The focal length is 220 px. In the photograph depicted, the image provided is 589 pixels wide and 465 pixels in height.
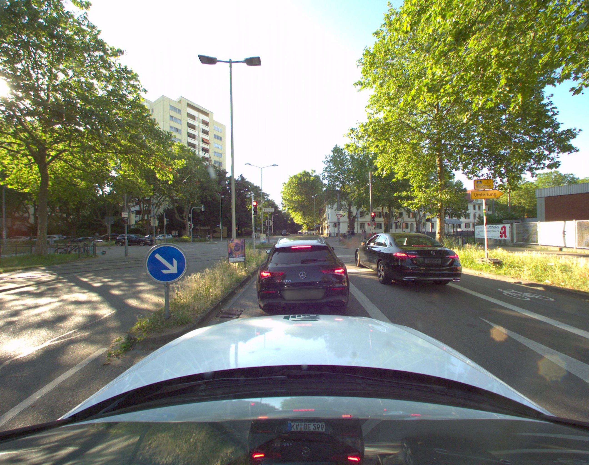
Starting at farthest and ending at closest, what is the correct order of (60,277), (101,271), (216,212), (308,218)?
(308,218) > (216,212) > (101,271) > (60,277)

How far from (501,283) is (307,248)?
6078 mm

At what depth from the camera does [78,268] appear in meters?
10.8

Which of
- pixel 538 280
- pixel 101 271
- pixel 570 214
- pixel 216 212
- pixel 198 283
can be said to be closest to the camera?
pixel 198 283

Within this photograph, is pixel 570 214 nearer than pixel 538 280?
No

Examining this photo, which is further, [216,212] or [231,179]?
[216,212]

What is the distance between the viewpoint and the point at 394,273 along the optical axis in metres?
5.62

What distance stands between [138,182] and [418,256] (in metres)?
18.2

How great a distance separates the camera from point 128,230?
185ft

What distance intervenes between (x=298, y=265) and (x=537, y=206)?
28059 millimetres

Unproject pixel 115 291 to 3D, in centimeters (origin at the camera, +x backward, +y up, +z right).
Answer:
(-631, -170, -524)

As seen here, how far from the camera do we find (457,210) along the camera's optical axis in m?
49.6

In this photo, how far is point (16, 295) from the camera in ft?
19.9

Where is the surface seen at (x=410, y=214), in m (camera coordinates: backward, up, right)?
(-60.86, 4.47, 30.82)

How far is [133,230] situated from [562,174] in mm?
138076

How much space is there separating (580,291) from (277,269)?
7067mm

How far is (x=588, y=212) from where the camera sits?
710 inches

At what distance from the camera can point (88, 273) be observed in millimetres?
9474

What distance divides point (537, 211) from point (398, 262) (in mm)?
25070

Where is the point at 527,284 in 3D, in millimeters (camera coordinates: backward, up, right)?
(-6158, -1483, 6392)

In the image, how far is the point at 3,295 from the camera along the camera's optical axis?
6.20m

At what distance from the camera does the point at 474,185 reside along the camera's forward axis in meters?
8.75

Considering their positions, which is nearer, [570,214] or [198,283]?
[198,283]
